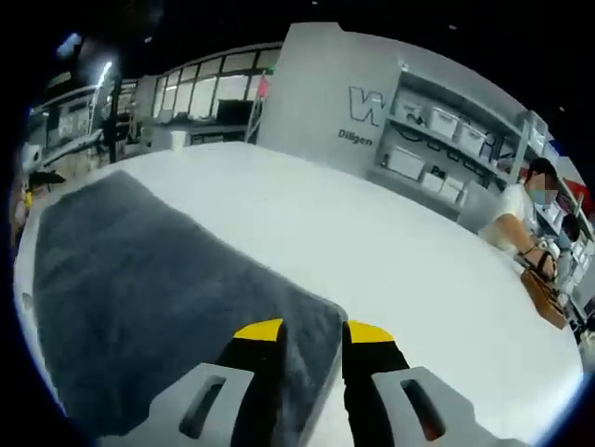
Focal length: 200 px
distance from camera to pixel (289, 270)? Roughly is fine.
roughly 25 cm
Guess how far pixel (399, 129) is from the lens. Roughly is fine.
roughly 202 cm
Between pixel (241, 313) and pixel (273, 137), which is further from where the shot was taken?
pixel (273, 137)
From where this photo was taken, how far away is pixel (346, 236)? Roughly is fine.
roughly 37 cm
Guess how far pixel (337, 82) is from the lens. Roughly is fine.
roughly 203 cm
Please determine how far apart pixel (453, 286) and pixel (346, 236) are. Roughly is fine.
roughly 25 cm
